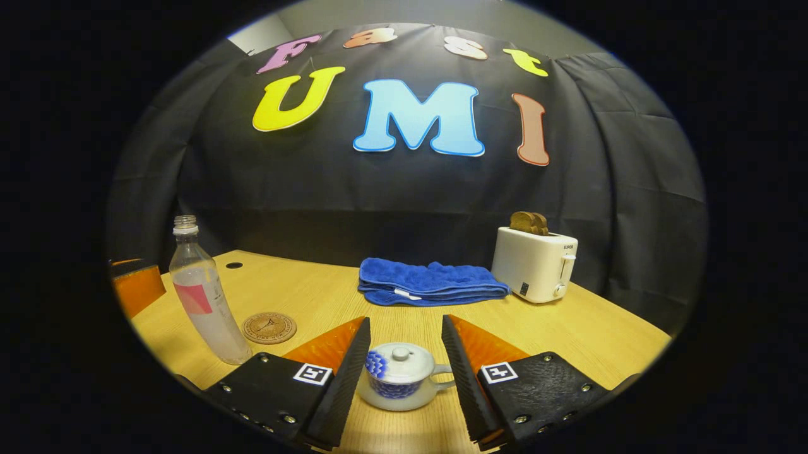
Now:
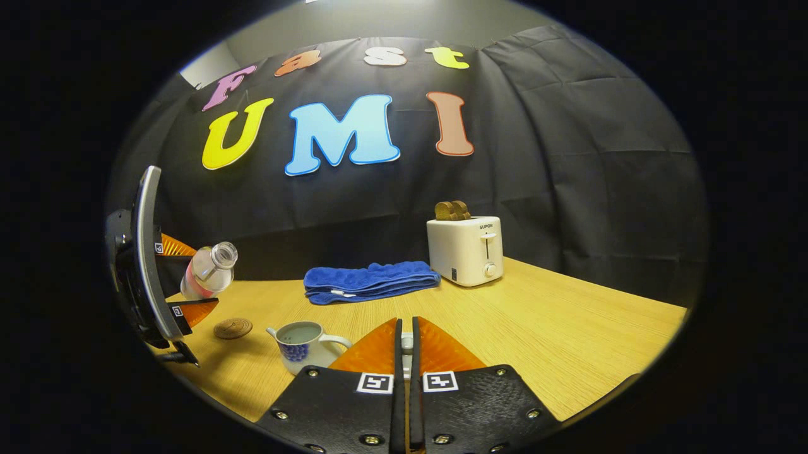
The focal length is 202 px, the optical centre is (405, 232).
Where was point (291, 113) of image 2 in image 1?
[366, 85]
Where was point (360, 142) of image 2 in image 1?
[443, 129]
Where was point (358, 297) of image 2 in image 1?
[424, 301]
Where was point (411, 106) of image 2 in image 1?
[495, 103]
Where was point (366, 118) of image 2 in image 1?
[451, 105]
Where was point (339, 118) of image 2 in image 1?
[422, 100]
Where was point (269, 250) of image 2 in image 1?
[316, 230]
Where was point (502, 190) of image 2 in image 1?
[567, 208]
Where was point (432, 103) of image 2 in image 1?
[516, 105]
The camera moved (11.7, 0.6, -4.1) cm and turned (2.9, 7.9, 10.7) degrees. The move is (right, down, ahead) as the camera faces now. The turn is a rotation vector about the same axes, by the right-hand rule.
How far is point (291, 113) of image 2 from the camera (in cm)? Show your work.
Match in image 1: (366, 85)
Lens distortion: too large to triangulate
Depth ≈ 52.5 cm
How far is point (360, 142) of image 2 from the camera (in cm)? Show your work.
Match in image 1: (443, 129)
Lens distortion: too large to triangulate
Depth ≈ 57.3 cm
